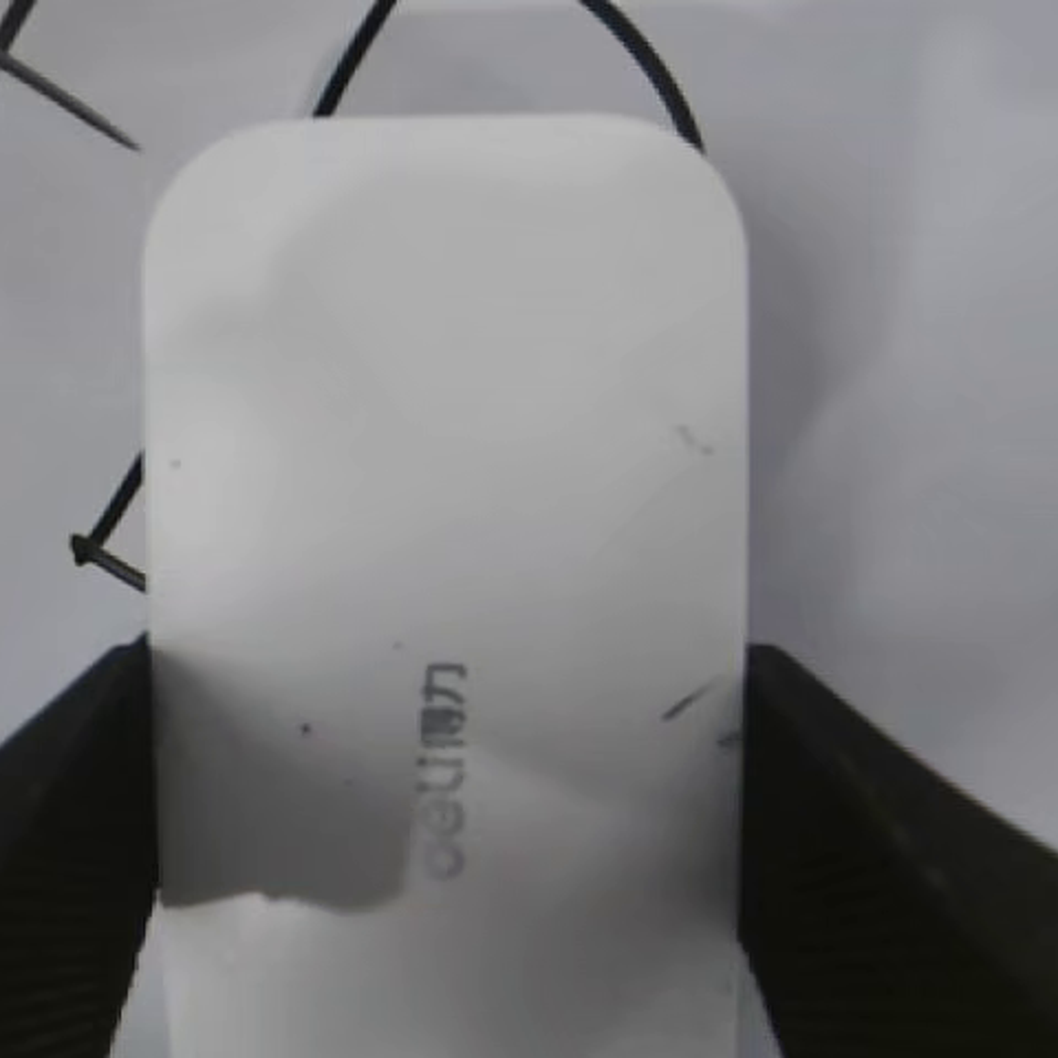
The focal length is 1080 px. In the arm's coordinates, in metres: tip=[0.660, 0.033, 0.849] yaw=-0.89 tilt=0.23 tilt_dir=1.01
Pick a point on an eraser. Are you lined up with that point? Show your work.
Eraser: pixel (448, 486)
Going straight down, the gripper lands at: (440, 715)
Gap right in the image: about 0.001 m
Gap up in the image: about 0.029 m
Image right, in the arm's axes = (cos(yaw), sin(yaw)) = (cos(-0.89), sin(-0.89)) = (0.629, -0.777)
Image up, in the arm's axes = (-sin(yaw), cos(yaw)) = (0.777, 0.629)
Move = gap right * image right + gap up * image up = 0.001 * (0.629, -0.777) + 0.029 * (0.777, 0.629) = (0.023, 0.017) m
New position = tip + move = (0.660, 0.033) + (0.023, 0.017) = (0.683, 0.050) m
Length of the move = sqrt(0.023^2 + 0.017^2) = 0.029 m
Lined up (within 0.02 m)? 0.029 >= 0.02, so no
